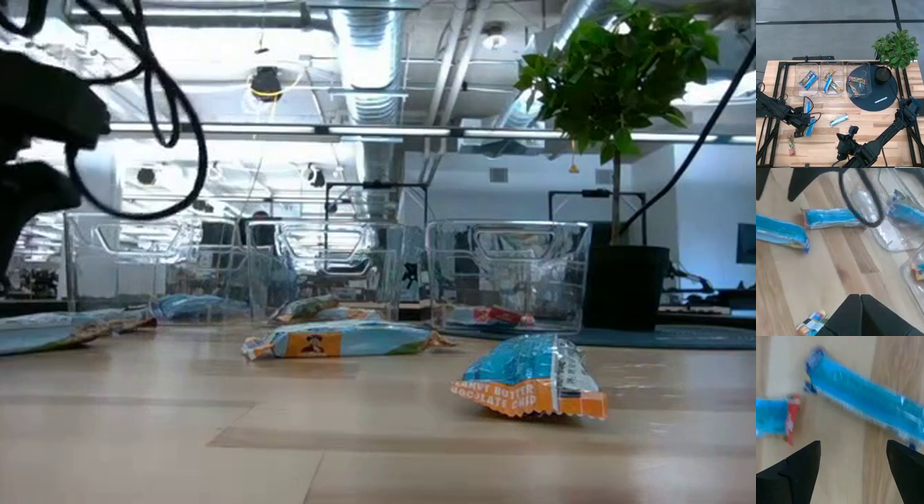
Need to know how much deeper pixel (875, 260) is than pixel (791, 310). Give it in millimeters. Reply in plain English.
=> Around 132 mm deeper.
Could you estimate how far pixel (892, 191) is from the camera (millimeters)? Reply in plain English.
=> It's roughly 597 mm from the lens.
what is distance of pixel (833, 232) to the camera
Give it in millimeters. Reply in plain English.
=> Estimated at 418 mm.
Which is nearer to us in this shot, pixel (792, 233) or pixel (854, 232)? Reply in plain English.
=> Pixel (792, 233) is nearer the lens.
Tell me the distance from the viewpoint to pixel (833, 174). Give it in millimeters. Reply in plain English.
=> I'd say 520 mm.
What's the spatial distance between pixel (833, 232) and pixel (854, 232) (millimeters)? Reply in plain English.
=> The distance is about 46 mm.
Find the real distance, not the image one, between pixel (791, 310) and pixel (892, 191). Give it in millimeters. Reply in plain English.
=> Looks like 401 mm.
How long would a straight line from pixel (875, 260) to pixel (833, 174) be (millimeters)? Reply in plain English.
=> The distance is about 201 mm.
